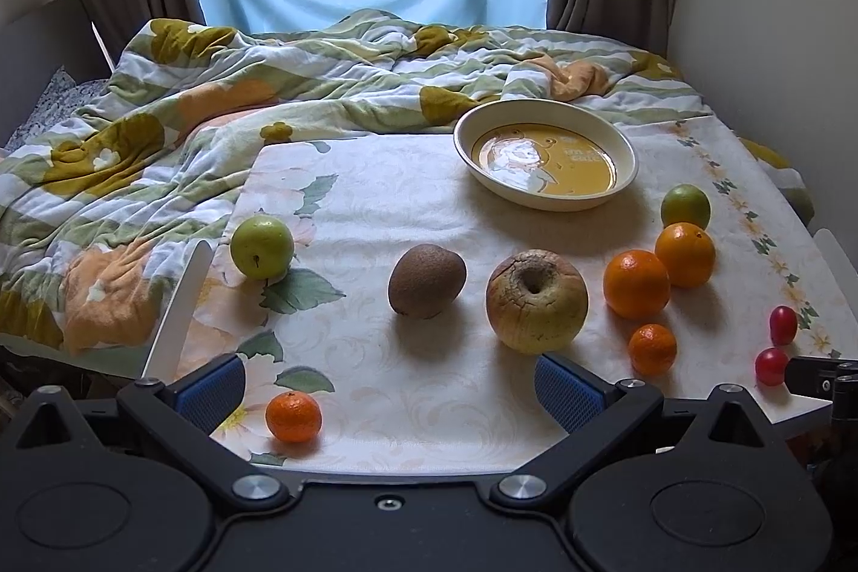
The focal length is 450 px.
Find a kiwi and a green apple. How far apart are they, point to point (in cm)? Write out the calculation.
Kiwi: pixel (425, 281), depth ≈ 32.0 cm
Green apple: pixel (262, 247), depth ≈ 35.2 cm
Difference in the image plane ≈ 12.9 cm
Depth difference = 35.2 - 32.0 = 3.2 cm
Straight-line distance = √(difference in the image plane² + depth difference²) = √(12.9² + 3.2²) = 13.3 cm
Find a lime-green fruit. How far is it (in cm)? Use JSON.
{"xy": [686, 206], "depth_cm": 35.4}
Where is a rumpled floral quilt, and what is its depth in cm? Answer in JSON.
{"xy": [160, 147], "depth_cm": 93.0}
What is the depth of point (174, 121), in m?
0.924
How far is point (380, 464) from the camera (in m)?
0.254
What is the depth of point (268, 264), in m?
0.356
